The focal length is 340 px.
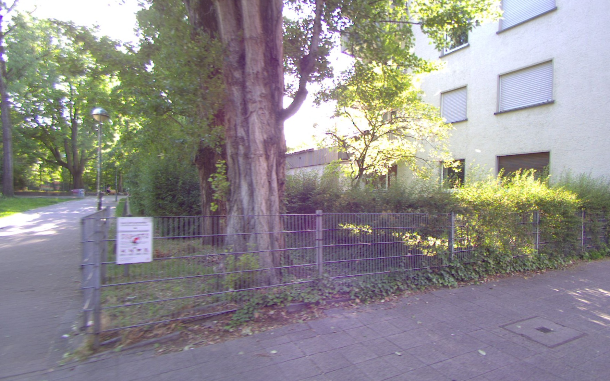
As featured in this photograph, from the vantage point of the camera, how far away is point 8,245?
7.86 meters

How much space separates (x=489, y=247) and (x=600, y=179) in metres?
6.13

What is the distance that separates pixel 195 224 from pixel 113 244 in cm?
688

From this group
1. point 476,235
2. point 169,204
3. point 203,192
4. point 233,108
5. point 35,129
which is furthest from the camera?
point 35,129

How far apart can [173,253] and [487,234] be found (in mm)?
6140

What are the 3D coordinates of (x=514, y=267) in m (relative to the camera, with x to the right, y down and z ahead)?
(3.90, 1.37, 6.18)

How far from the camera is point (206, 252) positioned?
6.74m

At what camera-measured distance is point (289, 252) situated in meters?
7.06

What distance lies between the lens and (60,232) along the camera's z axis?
10.1 meters

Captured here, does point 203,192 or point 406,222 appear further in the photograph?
point 203,192

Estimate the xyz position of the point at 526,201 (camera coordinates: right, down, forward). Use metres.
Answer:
(4.32, 0.20, 6.47)

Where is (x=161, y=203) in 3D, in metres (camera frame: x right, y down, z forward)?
(-4.29, 0.37, 10.20)

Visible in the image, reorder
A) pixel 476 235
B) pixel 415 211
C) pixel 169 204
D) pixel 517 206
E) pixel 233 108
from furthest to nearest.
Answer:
1. pixel 169 204
2. pixel 517 206
3. pixel 476 235
4. pixel 415 211
5. pixel 233 108

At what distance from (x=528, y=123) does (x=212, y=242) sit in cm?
1045

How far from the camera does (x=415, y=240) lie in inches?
223

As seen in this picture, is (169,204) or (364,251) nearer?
(364,251)

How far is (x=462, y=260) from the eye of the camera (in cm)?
568

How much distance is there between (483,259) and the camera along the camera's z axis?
19.0 feet

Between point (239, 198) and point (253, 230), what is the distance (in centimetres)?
106

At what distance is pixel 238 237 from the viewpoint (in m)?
4.85

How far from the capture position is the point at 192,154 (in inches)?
315

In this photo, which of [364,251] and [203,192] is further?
[203,192]

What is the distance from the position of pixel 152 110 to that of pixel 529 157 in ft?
38.3
